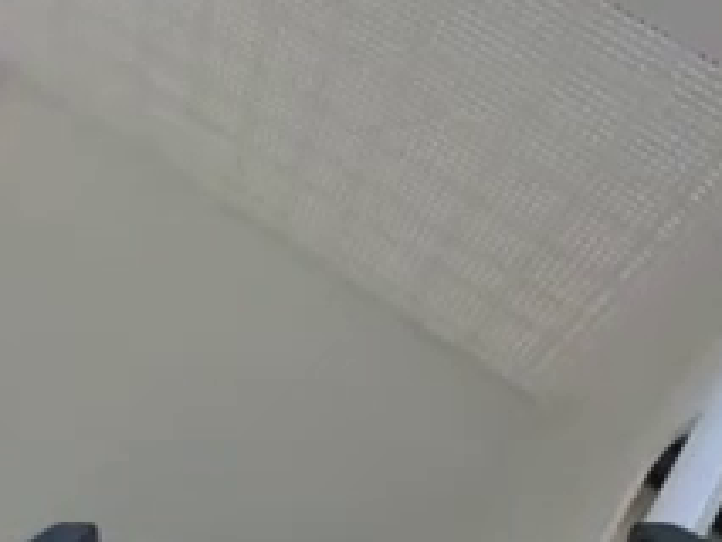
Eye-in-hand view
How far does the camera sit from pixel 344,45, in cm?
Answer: Close to 38.5 centimetres.
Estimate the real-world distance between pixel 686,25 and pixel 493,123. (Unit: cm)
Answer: Roughly 7.6 centimetres.
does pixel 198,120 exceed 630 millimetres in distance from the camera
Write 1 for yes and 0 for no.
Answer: 0
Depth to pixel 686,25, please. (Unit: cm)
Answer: 31.4 centimetres, roughly.
